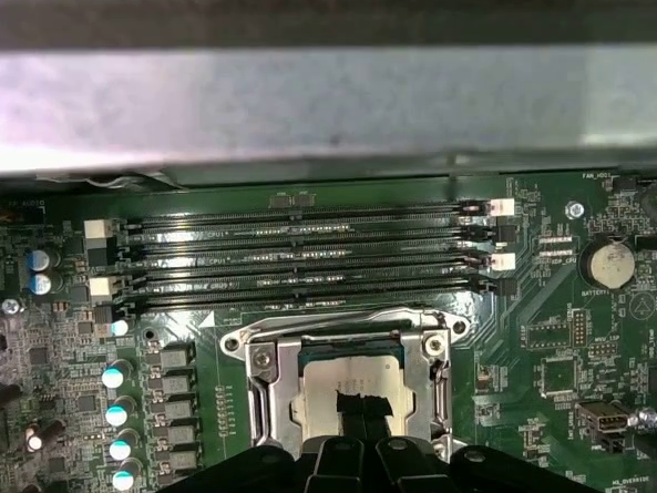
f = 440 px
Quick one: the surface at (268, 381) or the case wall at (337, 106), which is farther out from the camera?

surface at (268, 381)

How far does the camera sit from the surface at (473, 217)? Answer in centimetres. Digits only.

17.9

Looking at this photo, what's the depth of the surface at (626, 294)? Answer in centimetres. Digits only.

19.2

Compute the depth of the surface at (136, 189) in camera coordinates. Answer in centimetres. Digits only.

17.0

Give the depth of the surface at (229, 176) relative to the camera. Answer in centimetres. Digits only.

16.9

